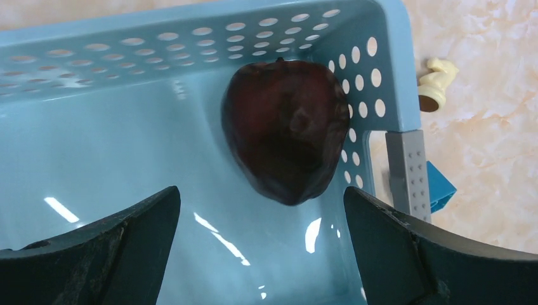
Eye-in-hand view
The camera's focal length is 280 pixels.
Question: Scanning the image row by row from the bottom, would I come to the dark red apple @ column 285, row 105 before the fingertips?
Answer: no

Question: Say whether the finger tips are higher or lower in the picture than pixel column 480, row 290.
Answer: higher

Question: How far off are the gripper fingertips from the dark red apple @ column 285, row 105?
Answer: 48 mm

